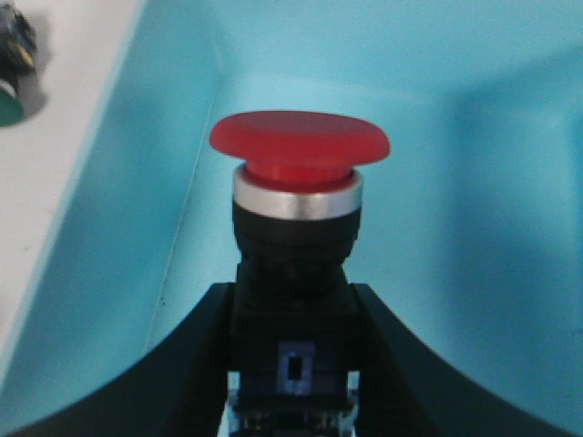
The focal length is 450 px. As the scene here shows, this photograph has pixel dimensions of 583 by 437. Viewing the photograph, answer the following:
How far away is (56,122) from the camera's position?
11.67 inches

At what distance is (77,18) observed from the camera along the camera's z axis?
1.071 feet

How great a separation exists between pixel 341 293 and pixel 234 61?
223 millimetres

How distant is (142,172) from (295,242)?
13.9 cm

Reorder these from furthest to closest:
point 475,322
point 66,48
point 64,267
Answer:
point 66,48
point 475,322
point 64,267

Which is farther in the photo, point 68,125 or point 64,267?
point 68,125

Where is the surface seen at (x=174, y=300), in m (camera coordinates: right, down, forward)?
(-0.063, 0.051, 0.247)

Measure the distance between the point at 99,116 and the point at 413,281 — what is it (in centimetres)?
17.7

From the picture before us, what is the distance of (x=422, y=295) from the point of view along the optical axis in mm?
246

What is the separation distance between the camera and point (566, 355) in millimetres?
232

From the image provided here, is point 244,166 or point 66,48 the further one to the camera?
point 66,48

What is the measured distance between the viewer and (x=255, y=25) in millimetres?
261

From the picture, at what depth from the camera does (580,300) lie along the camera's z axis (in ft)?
0.779

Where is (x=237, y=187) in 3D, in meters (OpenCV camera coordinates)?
(-0.011, -0.005, 0.100)

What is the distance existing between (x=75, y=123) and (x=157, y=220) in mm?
113

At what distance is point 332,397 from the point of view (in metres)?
0.066

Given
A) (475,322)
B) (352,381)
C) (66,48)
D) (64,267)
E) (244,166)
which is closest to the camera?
(352,381)

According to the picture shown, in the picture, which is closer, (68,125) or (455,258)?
(455,258)

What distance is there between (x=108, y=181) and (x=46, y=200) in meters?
0.119

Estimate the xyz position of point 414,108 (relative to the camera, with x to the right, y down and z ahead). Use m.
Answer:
(0.080, -0.063, 0.286)

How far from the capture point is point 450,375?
2.96 inches

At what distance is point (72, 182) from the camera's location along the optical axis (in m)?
0.166

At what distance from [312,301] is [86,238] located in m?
0.113
